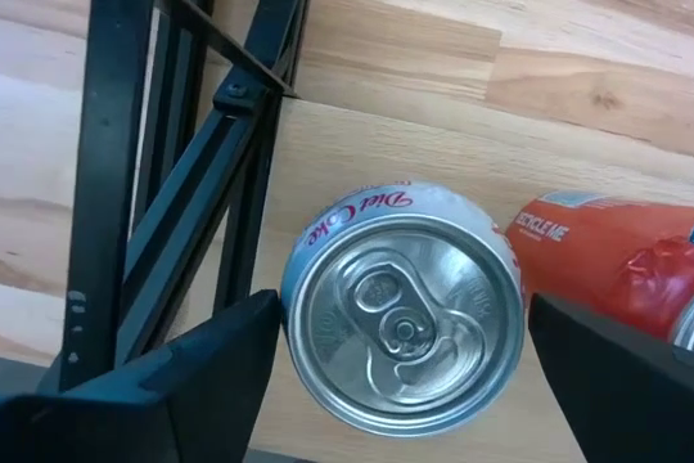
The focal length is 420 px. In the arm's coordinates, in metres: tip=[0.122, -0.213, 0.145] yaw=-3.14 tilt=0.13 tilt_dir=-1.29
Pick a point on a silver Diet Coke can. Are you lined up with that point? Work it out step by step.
Silver Diet Coke can: at (401, 305)
Where the gripper would land: (405, 308)
Offset right in the picture ≈ -0.001 m
Offset up in the picture ≈ 0.005 m
Picture right, in the arm's axes = (cos(yaw), sin(yaw)) = (cos(-3.14), sin(-3.14)) = (-1.000, -0.002)
Picture up, in the arm's axes = (-sin(yaw), cos(yaw)) = (0.002, -1.000)
Move = offset right · picture right + offset up · picture up = -0.001 · (-1.000, -0.002) + 0.005 · (0.002, -1.000) = (0.001, -0.005) m
Target = tip + move = (0.122, -0.213) + (0.001, -0.005) = (0.123, -0.218) m
Distance to move = √(0.001² + (-0.005)²) = 0.005 m
Lined up (within 0.02 m)? 0.005 < 0.02, so yes
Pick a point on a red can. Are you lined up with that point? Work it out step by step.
Red can: at (648, 278)
Where the gripper would land: (405, 308)
Offset right in the picture ≈ 0.063 m
Offset up in the picture ≈ 0.009 m
Picture right, in the arm's axes = (cos(yaw), sin(yaw)) = (cos(-3.14), sin(-3.14)) = (-1.000, -0.002)
Picture up, in the arm's axes = (-sin(yaw), cos(yaw)) = (0.002, -1.000)
Move = offset right · picture right + offset up · picture up = 0.063 · (-1.000, -0.002) + 0.009 · (0.002, -1.000) = (-0.063, -0.009) m
Target = tip + move = (0.122, -0.213) + (-0.063, -0.009) = (0.059, -0.222) m
Distance to move = √((-0.063)² + (-0.009)²) = 0.064 m
Lined up (within 0.02 m)? 0.064 ≥ 0.02, so no
